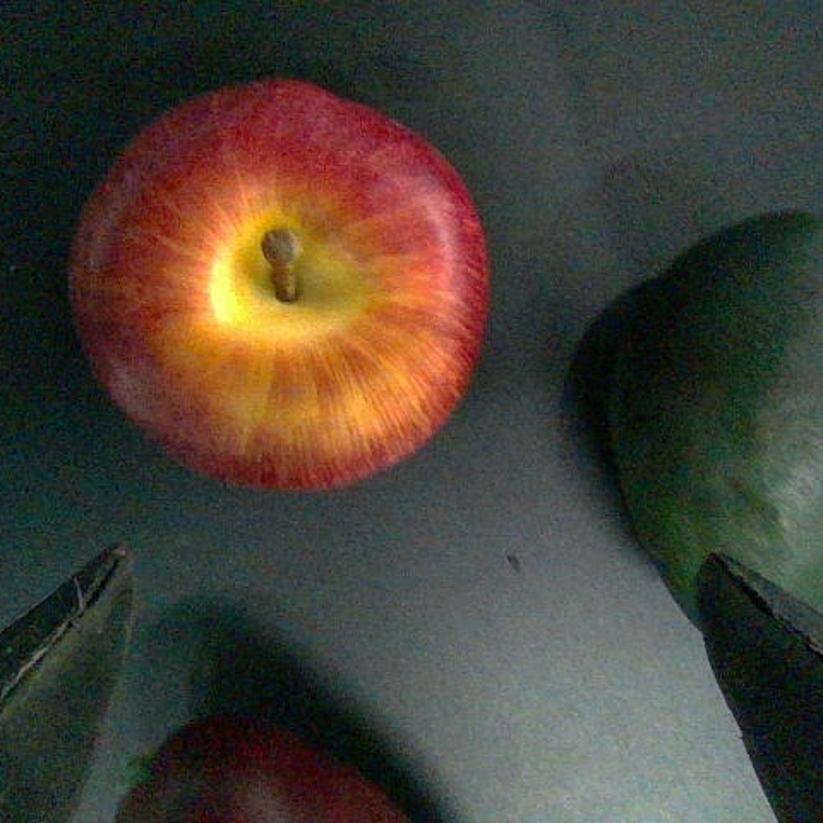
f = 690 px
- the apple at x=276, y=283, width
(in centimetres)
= 7.7
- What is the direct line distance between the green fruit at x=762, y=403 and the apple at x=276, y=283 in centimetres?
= 9.5
